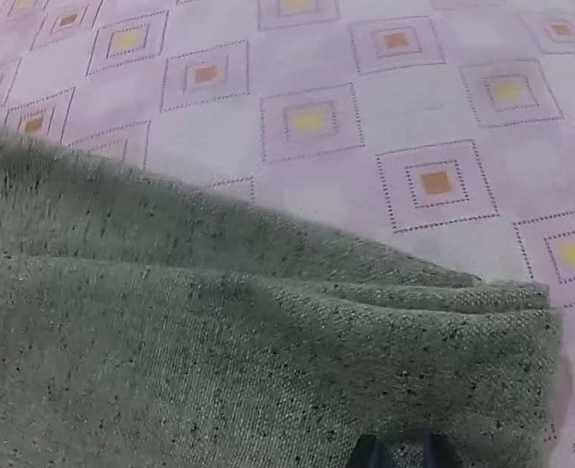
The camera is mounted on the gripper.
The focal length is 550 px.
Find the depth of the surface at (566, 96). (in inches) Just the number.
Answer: 9.2
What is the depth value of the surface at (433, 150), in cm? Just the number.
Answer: 22.2
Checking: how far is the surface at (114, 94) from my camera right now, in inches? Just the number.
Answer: 10.2
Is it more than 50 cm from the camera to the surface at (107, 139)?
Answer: Nope.
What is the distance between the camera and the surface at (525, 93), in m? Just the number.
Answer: 0.237
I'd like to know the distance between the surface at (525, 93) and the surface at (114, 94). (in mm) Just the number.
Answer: 192
